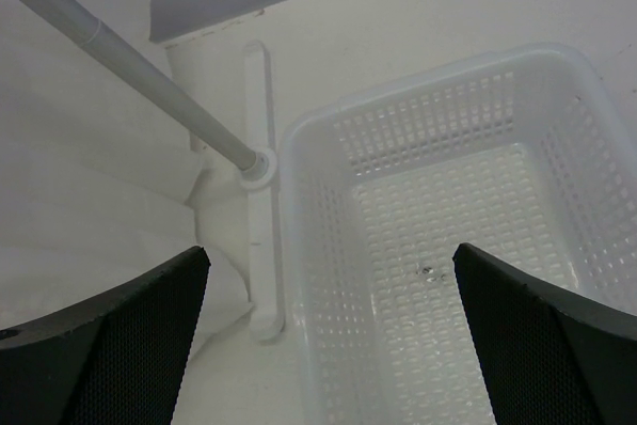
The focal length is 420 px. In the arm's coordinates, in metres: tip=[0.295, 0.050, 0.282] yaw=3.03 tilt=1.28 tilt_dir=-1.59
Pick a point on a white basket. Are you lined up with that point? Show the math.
White basket: pixel (503, 153)
Going straight down, the gripper lands at: (421, 320)
Gap right in the picture ≈ 0.091 m
Gap up in the picture ≈ 0.154 m
Picture right, in the arm's axes = (cos(yaw), sin(yaw)) = (cos(3.03), sin(3.03)) = (-0.994, 0.111)
Picture up, in the arm's axes = (-sin(yaw), cos(yaw)) = (-0.111, -0.994)
Move = gap right × picture right + gap up × picture up = 0.091 × (-0.994, 0.111) + 0.154 × (-0.111, -0.994) = (-0.108, -0.143) m
New position = tip + move = (0.295, 0.050) + (-0.108, -0.143) = (0.187, -0.093) m
Distance to move = √((-0.108)² + (-0.143)²) = 0.179 m
Lined up (within 0.02 m)? 0.179 ≥ 0.02, so no
